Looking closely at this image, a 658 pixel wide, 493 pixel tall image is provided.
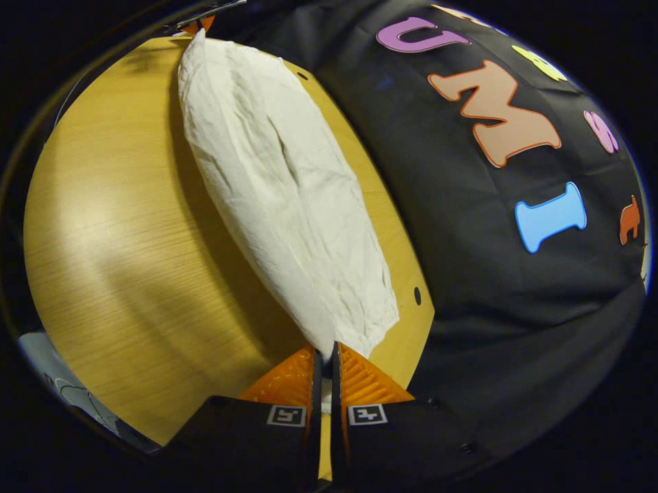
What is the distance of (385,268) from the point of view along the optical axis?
1.411 feet

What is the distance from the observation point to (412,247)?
68.4cm

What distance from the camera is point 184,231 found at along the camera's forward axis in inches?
5.75

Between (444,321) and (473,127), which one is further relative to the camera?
(444,321)

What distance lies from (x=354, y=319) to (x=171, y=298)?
228mm

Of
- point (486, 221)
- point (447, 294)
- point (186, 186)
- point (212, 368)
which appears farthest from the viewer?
point (447, 294)

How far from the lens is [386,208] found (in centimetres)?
59.2

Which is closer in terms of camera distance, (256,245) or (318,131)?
(256,245)

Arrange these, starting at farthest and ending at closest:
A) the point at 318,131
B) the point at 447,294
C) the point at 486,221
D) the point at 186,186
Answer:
1. the point at 447,294
2. the point at 486,221
3. the point at 318,131
4. the point at 186,186

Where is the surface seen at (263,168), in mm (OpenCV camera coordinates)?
(-79, -109, 245)

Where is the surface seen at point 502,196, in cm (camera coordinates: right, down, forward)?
(49.2, -16.6, 46.5)

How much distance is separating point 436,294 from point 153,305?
0.772m

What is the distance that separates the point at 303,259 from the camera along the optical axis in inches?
9.87

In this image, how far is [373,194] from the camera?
0.543 m

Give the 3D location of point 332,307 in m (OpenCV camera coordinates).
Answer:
(0.005, 0.085, 0.258)

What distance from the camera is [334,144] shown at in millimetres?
453

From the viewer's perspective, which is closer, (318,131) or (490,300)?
(318,131)

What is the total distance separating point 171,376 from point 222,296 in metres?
0.089

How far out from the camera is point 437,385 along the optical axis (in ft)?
1.897

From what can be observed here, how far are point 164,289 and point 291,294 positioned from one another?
0.307 feet

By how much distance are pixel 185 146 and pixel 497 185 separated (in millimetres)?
691

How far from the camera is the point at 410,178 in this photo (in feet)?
1.990

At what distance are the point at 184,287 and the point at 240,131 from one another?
0.756ft
